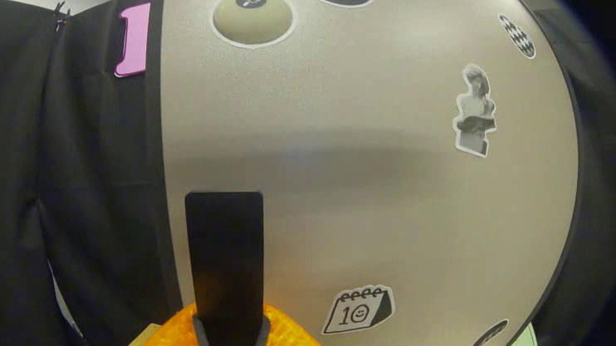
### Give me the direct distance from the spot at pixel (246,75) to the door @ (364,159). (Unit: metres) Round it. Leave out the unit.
0.08

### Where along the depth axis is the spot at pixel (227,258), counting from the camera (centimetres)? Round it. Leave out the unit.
9

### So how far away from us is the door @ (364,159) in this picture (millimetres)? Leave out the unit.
140

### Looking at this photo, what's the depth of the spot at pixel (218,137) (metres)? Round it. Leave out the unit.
0.13

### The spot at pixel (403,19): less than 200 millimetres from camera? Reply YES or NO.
YES

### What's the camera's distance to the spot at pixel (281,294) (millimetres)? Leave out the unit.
141

